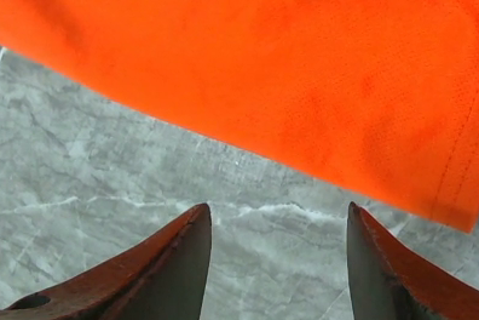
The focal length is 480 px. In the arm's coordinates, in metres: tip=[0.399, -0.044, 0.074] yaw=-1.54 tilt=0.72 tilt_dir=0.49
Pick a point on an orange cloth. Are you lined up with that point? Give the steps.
Orange cloth: pixel (355, 27)
Where the gripper would land, going straight down: (328, 174)
Offset right in the image ≈ 0.010 m
Offset up in the image ≈ 0.058 m
Image right, in the arm's axes = (cos(yaw), sin(yaw)) = (cos(-1.54), sin(-1.54)) = (0.031, -1.000)
Image up, in the arm's axes = (-sin(yaw), cos(yaw)) = (1.000, 0.031)
Move = offset right * image right + offset up * image up = 0.010 * (0.031, -1.000) + 0.058 * (1.000, 0.031) = (0.058, -0.008) m
Goal = tip + move = (0.399, -0.044) + (0.058, -0.008) = (0.457, -0.052) m
Distance to move = sqrt(0.058^2 + (-0.008)^2) = 0.059 m
Lined up (within 0.02 m)? 0.059 >= 0.02, so no
